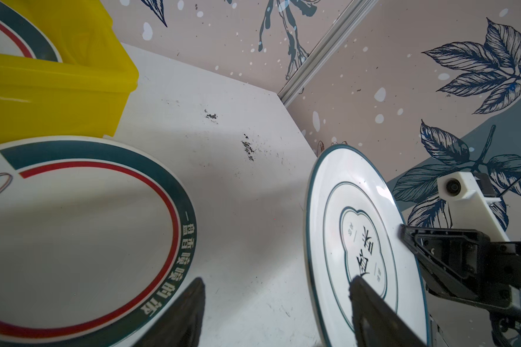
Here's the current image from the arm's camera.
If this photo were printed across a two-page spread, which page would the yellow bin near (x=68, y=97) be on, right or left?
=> left
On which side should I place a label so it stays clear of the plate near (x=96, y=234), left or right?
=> right
